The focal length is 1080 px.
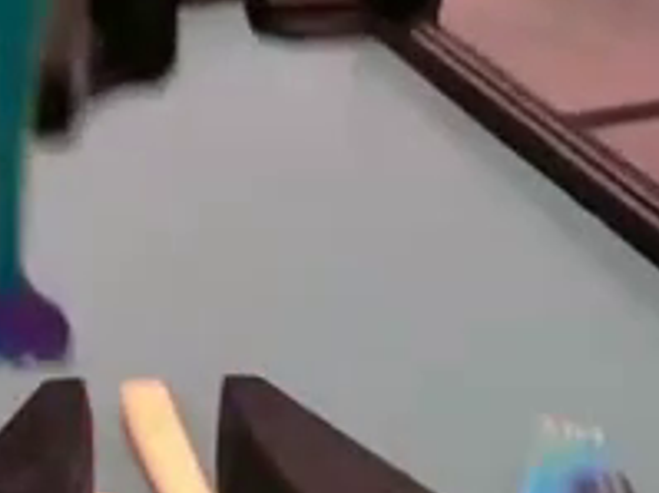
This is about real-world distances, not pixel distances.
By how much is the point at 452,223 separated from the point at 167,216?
152 mm

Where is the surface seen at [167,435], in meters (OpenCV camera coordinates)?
(-0.066, 0.077, 0.431)

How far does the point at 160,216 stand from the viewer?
56.8 centimetres

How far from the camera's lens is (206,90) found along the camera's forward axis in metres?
0.685

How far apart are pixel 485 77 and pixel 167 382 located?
340mm

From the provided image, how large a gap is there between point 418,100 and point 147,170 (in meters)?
0.195

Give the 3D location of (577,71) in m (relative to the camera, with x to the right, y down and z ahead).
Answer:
(0.567, -0.420, 2.822)

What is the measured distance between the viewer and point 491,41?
9.531 ft

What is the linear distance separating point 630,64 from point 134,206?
8.185 feet

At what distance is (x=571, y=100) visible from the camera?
2702 millimetres

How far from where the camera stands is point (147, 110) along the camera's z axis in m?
0.655

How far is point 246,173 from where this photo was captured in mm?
614

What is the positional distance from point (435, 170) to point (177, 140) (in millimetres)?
148

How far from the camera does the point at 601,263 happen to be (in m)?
0.599

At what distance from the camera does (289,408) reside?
0.098m

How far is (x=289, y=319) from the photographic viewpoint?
0.519 meters

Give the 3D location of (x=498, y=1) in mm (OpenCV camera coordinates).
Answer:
(430, -664, 3131)

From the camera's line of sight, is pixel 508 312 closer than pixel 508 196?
Yes

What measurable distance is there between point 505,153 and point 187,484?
33.5 centimetres
